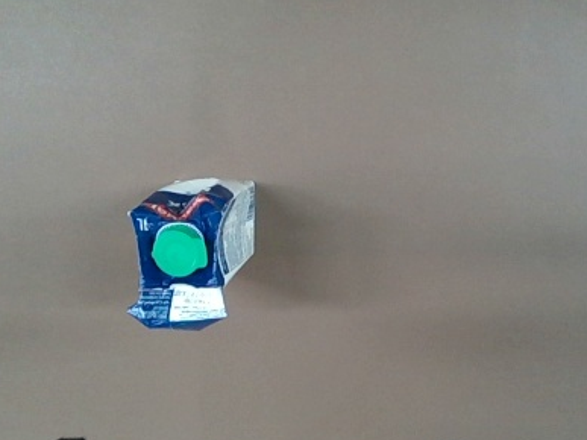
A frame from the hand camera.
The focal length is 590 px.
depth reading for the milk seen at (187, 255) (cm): 36.8
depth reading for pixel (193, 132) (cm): 54.5
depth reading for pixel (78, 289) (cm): 57.6
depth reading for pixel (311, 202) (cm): 55.2
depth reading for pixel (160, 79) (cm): 53.8
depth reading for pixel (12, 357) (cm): 59.1
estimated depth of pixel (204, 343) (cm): 58.0
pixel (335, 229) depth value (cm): 55.5
